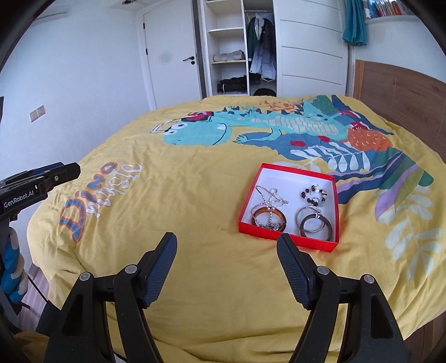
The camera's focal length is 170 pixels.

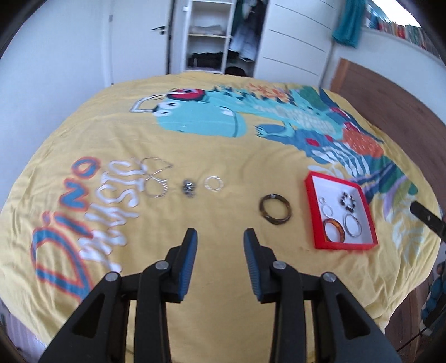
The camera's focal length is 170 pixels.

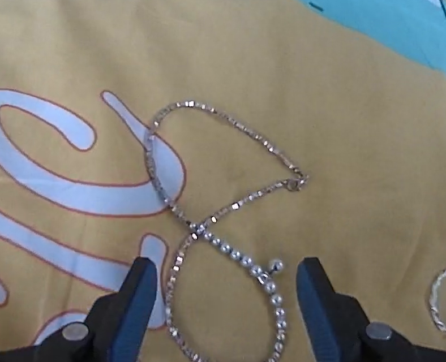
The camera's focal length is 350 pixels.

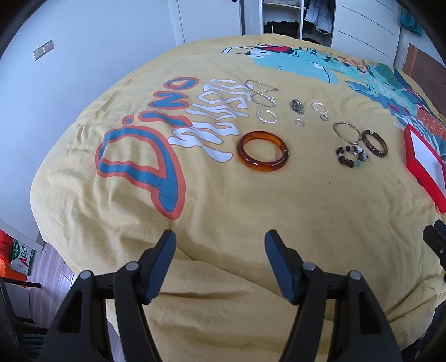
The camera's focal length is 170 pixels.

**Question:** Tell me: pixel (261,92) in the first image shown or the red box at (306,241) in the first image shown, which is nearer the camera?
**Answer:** The red box at (306,241) in the first image shown.

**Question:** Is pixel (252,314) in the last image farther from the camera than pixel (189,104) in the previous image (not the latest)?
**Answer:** No.

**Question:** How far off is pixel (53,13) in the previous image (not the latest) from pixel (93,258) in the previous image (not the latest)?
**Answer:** About 0.146 m.

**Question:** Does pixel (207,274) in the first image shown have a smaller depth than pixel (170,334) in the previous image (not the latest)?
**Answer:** No.

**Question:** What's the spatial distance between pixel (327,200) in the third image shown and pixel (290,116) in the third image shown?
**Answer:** About 0.050 m.

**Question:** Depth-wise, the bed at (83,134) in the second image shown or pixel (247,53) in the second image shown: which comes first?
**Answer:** The bed at (83,134) in the second image shown.

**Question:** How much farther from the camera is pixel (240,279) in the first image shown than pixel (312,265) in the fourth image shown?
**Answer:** 0.186 m.

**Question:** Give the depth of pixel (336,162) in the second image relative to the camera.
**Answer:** About 0.493 m.

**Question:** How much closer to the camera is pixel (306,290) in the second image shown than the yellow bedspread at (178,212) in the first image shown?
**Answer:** 0.322 m.

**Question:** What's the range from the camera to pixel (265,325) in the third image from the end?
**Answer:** About 0.200 m.

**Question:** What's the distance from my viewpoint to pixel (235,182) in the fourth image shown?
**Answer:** About 0.209 m.

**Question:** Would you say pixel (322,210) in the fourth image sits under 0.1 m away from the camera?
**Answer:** No.

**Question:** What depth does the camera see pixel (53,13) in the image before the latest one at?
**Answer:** About 0.172 m.

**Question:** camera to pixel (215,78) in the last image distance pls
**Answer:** About 0.381 m.

